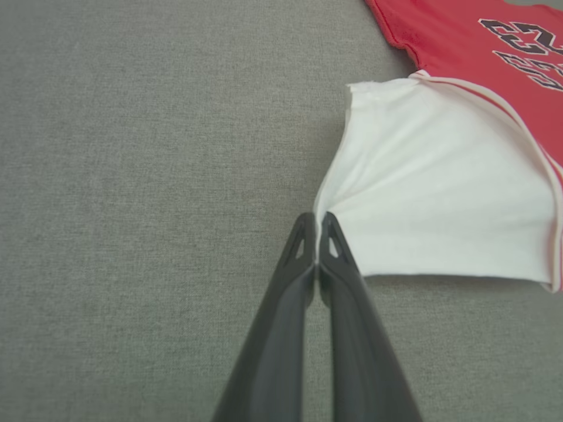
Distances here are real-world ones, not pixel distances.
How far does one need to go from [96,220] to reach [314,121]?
15.3cm

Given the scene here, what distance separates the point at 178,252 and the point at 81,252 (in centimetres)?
5.4

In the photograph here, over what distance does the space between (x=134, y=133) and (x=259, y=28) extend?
0.139 meters

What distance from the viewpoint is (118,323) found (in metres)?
0.159

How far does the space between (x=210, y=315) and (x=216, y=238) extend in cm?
4.3

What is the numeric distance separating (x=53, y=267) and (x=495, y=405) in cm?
26.5

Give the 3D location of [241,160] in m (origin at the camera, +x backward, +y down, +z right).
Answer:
(-0.192, -0.033, -0.026)

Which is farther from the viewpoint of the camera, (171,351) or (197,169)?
(197,169)

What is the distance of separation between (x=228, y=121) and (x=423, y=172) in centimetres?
13.3

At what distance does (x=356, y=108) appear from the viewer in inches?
5.85

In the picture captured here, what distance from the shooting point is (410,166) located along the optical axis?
5.62 inches

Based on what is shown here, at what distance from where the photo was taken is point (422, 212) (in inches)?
5.53

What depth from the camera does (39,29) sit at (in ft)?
0.774

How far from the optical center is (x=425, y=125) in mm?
153

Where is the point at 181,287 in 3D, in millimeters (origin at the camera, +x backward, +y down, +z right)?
(-166, 43, -55)

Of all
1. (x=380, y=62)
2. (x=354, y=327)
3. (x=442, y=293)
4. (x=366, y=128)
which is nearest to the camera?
(x=354, y=327)

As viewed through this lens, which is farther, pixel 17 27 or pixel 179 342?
pixel 17 27

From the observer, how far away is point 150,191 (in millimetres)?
182

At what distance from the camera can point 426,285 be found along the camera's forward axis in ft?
0.562

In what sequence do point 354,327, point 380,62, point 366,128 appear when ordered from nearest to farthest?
point 354,327 → point 366,128 → point 380,62

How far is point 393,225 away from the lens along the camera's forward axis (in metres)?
0.139

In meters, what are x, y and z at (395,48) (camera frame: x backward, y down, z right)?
(-0.242, -0.145, 0.101)

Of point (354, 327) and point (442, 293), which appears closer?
point (354, 327)
